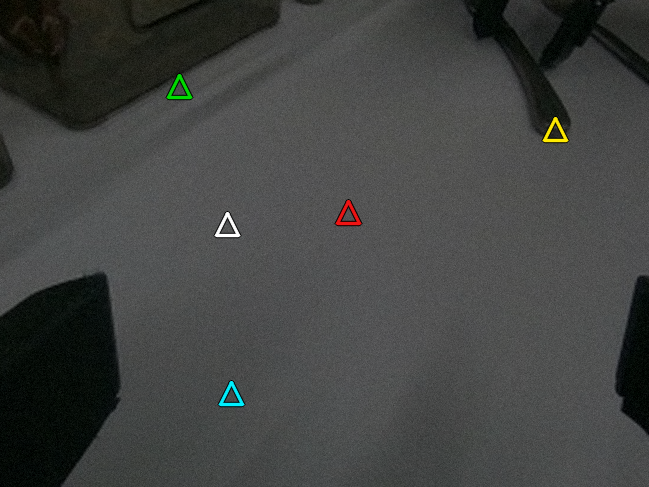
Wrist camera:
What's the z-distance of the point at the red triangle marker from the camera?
Estimated at 20.7 cm.

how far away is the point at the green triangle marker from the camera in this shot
25.0 cm or so.

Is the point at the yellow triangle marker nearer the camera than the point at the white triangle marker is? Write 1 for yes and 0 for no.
0

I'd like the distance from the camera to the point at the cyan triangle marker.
It's 15.0 cm away.

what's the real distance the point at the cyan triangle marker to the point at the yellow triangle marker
About 20.9 cm apart.

